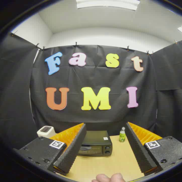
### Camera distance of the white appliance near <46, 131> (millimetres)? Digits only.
587

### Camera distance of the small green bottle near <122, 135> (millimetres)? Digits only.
609

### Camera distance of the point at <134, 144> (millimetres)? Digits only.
71

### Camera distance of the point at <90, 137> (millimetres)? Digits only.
527

